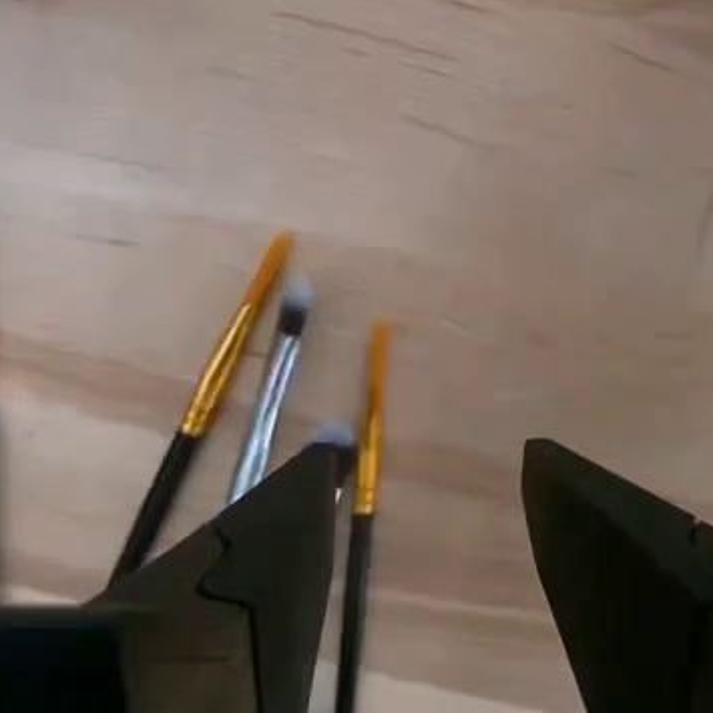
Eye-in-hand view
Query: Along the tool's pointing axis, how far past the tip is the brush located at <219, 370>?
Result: 0.023 metres.
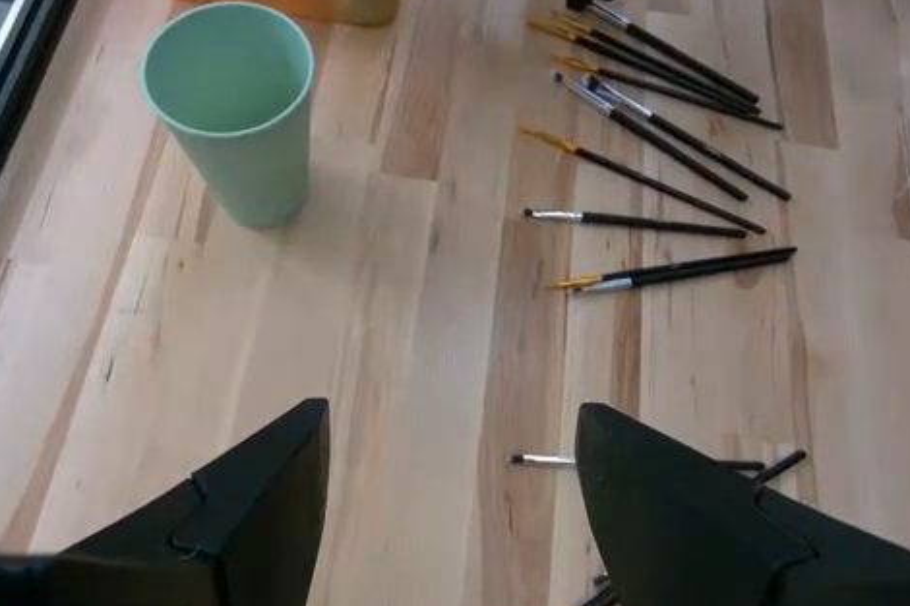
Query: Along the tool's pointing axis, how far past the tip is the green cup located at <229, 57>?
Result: 0.267 metres.
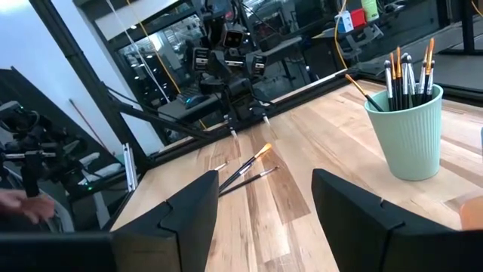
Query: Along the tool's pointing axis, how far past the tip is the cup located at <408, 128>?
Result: 0.168 metres.
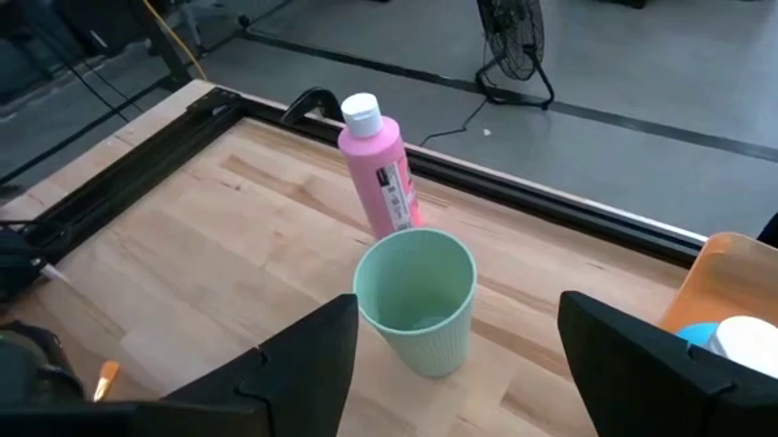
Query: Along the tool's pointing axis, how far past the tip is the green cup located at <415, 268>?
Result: 0.198 metres.
